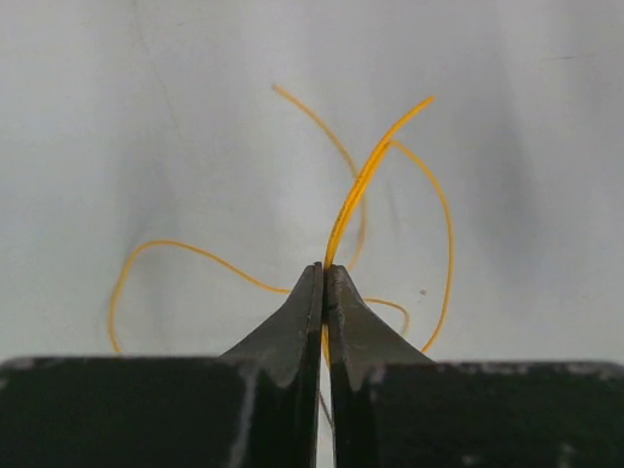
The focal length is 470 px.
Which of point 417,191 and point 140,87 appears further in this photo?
point 417,191

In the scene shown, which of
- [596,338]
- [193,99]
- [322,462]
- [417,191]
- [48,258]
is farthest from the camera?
[596,338]

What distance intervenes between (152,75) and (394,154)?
0.512ft

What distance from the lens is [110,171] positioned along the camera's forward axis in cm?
27.0

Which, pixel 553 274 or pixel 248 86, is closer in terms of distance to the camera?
pixel 248 86

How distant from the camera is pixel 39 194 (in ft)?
0.856

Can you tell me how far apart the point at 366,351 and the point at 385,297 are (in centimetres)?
22.2

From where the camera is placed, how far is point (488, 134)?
0.323 metres

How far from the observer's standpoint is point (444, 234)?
0.312m

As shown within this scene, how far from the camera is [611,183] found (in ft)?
1.128

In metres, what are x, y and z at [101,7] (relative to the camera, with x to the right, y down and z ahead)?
(-0.122, -0.131, 0.273)

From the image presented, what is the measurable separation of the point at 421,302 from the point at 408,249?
3.6cm

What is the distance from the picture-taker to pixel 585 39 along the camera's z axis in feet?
1.134

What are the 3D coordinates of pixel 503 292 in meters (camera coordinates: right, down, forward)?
(0.132, 0.040, 0.320)

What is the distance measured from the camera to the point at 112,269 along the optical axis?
0.877 ft

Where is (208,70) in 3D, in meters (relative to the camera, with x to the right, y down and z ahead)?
(-0.063, -0.099, 0.284)

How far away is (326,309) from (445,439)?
0.082 meters

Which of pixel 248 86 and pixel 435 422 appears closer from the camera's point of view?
pixel 435 422

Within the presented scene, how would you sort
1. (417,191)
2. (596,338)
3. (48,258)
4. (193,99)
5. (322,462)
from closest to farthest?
1. (322,462)
2. (48,258)
3. (193,99)
4. (417,191)
5. (596,338)

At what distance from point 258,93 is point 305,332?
0.225 metres

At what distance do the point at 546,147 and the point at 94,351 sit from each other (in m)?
0.323

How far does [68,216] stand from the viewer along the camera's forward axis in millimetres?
264

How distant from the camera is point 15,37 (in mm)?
262
